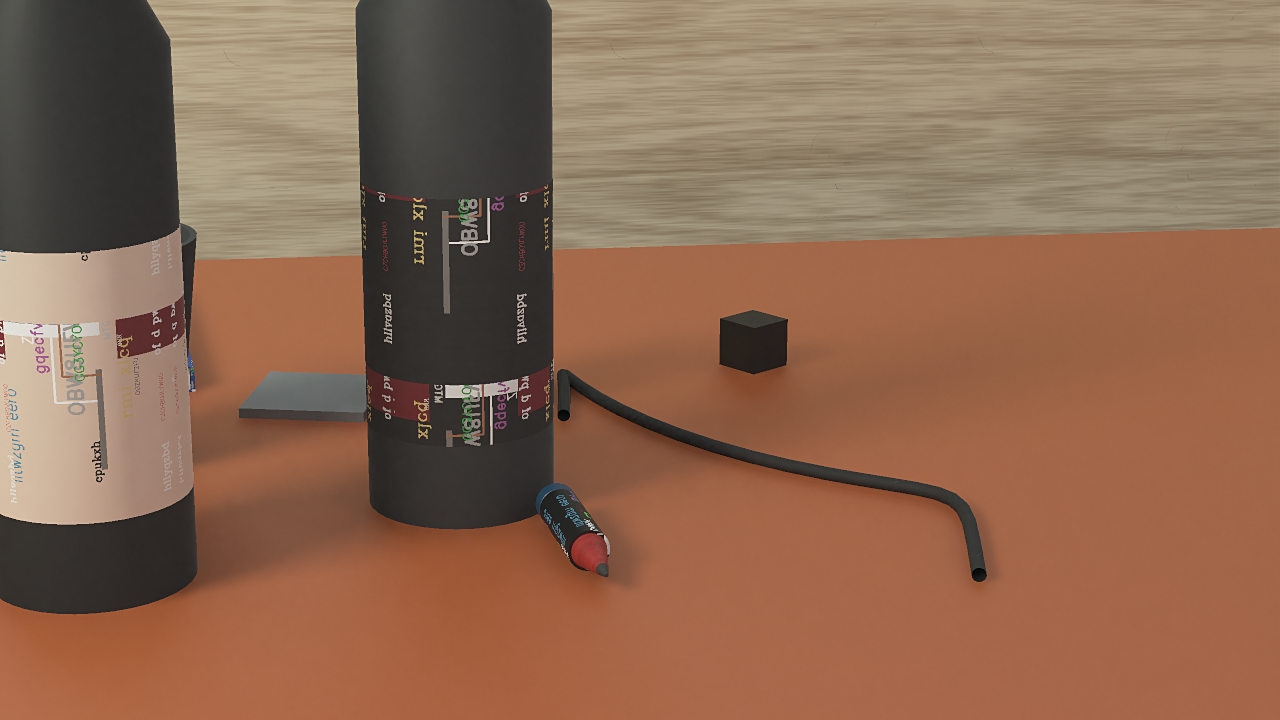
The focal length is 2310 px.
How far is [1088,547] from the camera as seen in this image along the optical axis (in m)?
1.043

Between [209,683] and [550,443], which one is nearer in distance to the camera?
[209,683]

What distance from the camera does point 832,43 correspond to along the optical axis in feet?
5.645

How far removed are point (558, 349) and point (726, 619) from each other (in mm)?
404

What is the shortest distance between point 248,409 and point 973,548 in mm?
406

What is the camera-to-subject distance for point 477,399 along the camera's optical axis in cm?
104.3

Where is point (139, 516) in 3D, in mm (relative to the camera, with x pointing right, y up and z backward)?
(-209, -65, -961)

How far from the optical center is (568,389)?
1.247m

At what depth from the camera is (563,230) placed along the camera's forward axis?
1.731m

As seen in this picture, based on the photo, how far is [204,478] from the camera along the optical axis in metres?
1.124

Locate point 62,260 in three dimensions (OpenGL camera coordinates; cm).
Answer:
(-23.0, 4.0, -91.9)

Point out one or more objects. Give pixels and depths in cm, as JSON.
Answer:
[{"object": "cube", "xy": [753, 341], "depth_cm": 129.0}, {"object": "marker", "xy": [574, 528], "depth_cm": 101.3}]

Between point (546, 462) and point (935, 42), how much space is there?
76.0 cm

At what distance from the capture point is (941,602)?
0.980 metres

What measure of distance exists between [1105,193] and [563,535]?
0.889m

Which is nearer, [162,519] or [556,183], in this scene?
[162,519]

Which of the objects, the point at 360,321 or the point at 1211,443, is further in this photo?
the point at 360,321

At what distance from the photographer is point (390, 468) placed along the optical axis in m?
1.064
